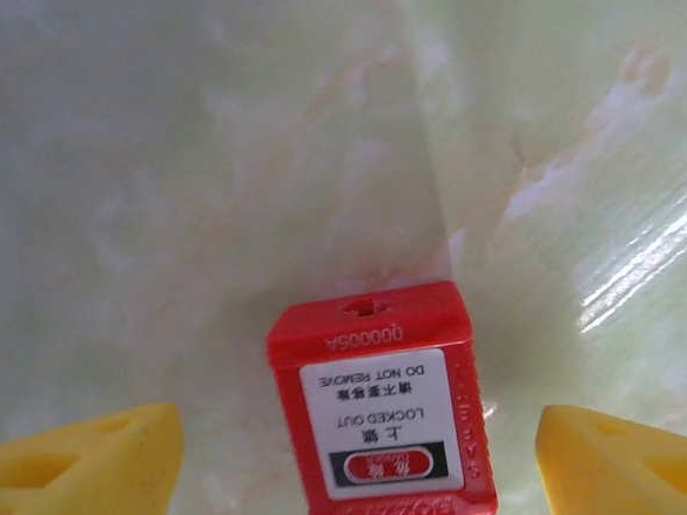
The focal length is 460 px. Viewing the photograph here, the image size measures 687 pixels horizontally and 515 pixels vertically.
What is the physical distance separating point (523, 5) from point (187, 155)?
0.075m

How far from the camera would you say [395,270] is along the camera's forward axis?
0.102m

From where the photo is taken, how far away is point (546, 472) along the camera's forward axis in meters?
0.088

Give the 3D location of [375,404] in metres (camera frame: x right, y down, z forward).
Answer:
(0.006, 0.028, 0.087)

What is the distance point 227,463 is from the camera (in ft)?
0.388

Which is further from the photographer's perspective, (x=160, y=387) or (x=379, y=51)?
(x=160, y=387)

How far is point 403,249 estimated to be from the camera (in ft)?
0.330

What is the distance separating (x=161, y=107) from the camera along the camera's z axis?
0.324 ft

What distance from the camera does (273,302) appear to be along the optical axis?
107mm

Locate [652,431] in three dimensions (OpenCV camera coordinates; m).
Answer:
(0.050, 0.028, 0.074)

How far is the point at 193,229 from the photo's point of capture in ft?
0.343

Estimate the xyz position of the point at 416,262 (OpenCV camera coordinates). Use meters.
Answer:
(0.016, 0.001, 0.101)

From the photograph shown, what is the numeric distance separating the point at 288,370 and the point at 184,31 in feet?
0.236

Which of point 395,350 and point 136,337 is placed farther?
point 136,337

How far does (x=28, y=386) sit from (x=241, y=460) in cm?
5.8

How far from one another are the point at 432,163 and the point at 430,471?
0.062 m

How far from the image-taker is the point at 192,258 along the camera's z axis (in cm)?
10.6

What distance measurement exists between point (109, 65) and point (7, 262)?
0.054m

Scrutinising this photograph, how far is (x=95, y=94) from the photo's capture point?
10.0 cm

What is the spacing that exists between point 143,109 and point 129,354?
0.058 m

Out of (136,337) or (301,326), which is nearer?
(301,326)
